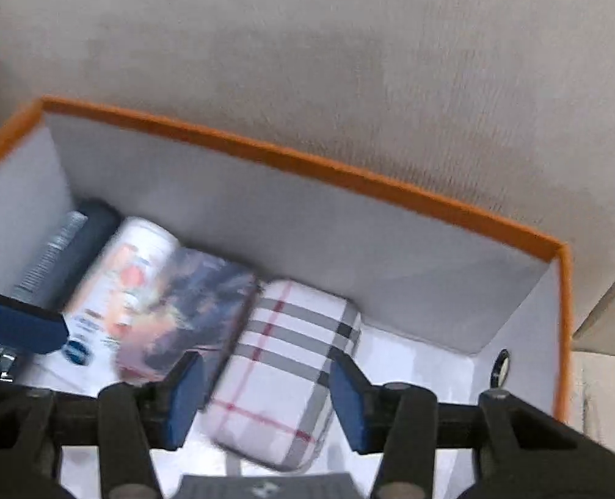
Input: Distance, point [72, 210] to the plaid case at pixel [286, 373]? Tell me briefly.
Output: Looks like 178 mm.
Input: Distance, point [333, 1] to the dark illustrated cover at pixel [194, 318]? Tell me briefly.
Output: Looks like 180 mm.
Input: Distance, point [507, 30] to point [46, 105]? Tell me briefly.
Output: Looks like 243 mm.
Input: Distance, point [406, 412] to point [558, 22]? Tell me briefly.
Output: Looks like 191 mm.
